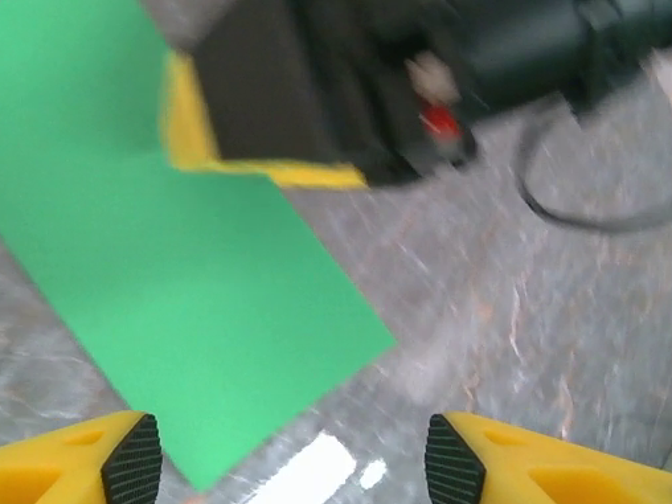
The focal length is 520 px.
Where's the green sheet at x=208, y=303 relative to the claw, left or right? Left
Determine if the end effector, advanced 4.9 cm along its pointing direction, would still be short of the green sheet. Yes
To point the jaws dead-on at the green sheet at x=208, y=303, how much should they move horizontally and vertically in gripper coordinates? Left: 3.6 cm / down: 4.7 cm
